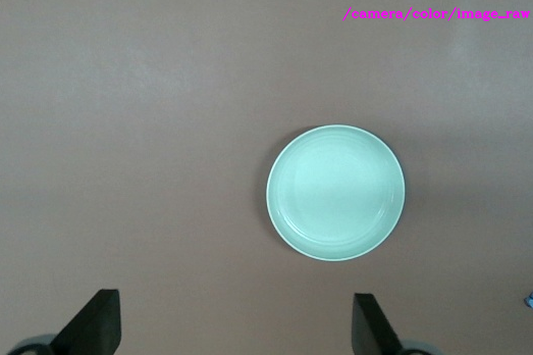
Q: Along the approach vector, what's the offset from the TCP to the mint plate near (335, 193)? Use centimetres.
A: about 42.5 cm
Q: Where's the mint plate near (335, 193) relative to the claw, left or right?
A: right
